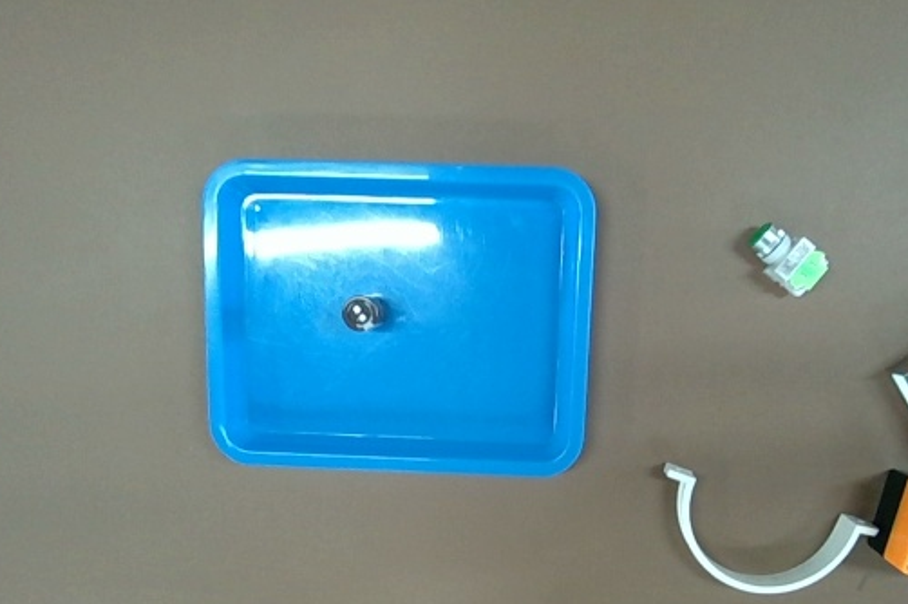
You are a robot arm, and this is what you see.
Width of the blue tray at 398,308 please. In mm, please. About 329 millimetres
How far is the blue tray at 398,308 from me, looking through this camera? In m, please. About 0.626 metres
